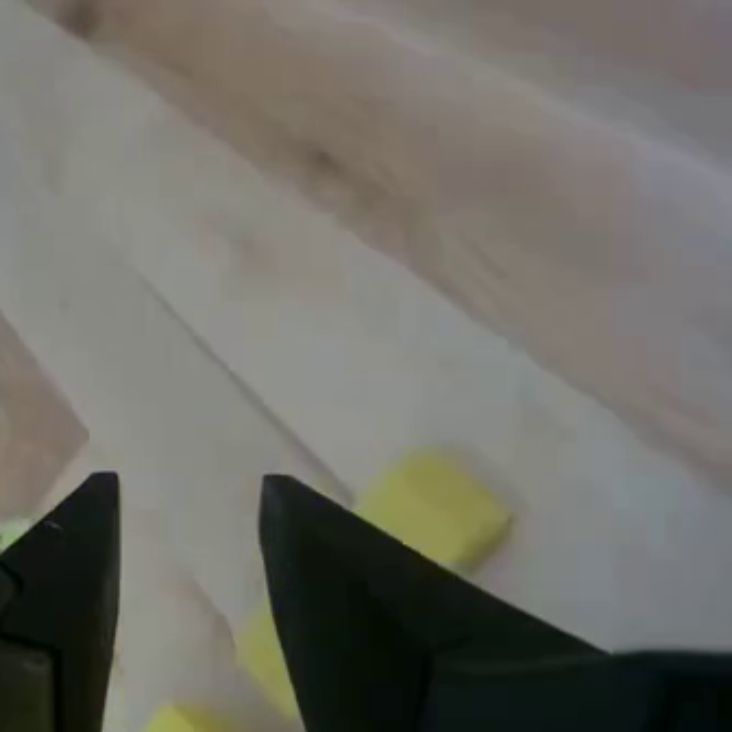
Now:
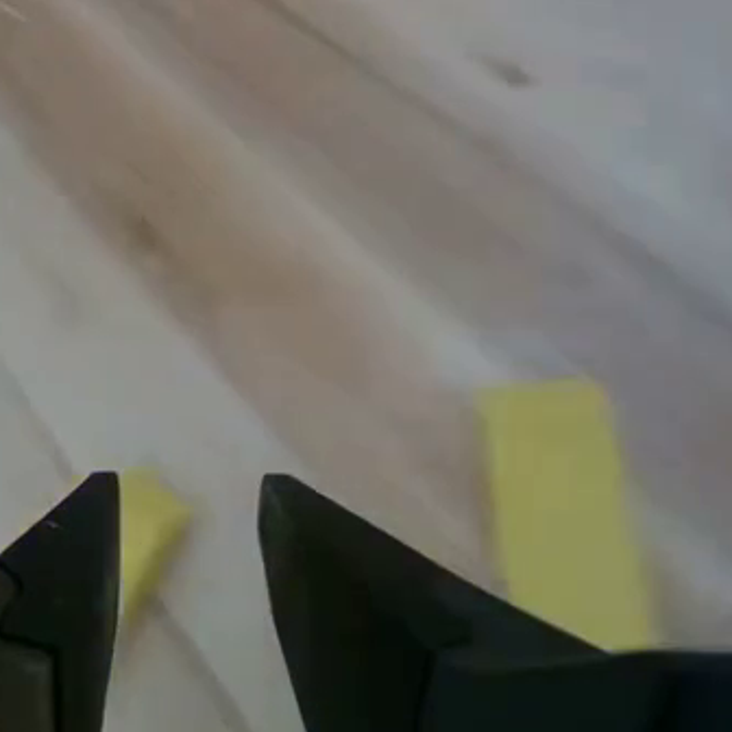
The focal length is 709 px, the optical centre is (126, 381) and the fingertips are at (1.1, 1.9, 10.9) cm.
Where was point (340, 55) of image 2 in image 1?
out of view
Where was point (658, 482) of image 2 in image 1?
out of view
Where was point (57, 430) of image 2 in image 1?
[265, 393]
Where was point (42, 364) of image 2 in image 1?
[235, 325]
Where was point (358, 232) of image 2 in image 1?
[592, 96]
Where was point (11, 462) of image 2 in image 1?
[219, 430]
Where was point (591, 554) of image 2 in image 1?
out of view
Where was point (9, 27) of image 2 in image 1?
out of view
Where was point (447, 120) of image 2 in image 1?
out of view
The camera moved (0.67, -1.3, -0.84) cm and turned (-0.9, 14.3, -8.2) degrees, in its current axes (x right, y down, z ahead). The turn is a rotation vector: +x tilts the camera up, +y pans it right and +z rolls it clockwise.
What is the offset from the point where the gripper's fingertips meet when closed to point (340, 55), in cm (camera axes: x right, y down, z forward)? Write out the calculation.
Same point in image 1: out of view, so can't triangulate
Estimated depth ≈ 18.0 cm
Right of the camera = (x - centre x) · depth / focal length = (340 - 126) · 18.0 / 709 = 5.4 cm
Down from the camera = (y - centre y) · depth / focal length = (55 - 381) · 18.0 / 709 = -8.3 cm
From the fingertips = (right, down, depth) - fingertips = (5.4, -8.3, 18.0) - (1.1, 1.9, 10.9) = (4.3, -10.2, 7.1) cm
Is that point where the fingertips would close? no
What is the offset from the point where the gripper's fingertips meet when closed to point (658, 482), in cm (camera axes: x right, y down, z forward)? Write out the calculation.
Same point in image 1: out of view, so can't triangulate
Estimated depth ≈ 13.0 cm
Right of the camera ≈ 9.9 cm
Down from the camera ≈ 1.9 cm
From the fingertips = (right, down, depth) - fingertips = (9.9, 1.9, 13.0) - (1.1, 1.9, 10.9) = (8.8, 0.0, 2.1) cm
Is that point where the fingertips would close? no
